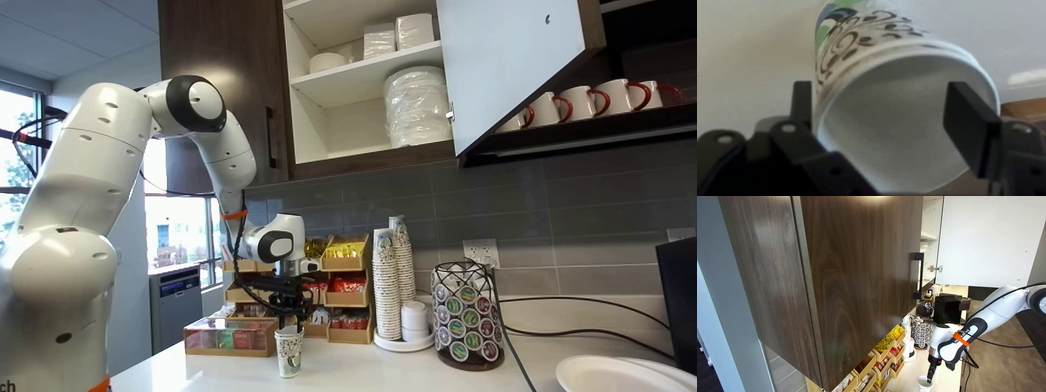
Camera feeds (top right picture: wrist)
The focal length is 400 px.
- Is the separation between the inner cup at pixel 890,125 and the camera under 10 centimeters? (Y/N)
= N.
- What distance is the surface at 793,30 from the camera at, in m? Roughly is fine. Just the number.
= 0.28
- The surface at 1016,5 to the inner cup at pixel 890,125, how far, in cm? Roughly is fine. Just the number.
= 16
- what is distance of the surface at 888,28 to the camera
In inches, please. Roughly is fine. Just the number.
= 8
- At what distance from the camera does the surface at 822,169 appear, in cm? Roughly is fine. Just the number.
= 10
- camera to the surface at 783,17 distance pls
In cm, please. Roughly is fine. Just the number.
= 27
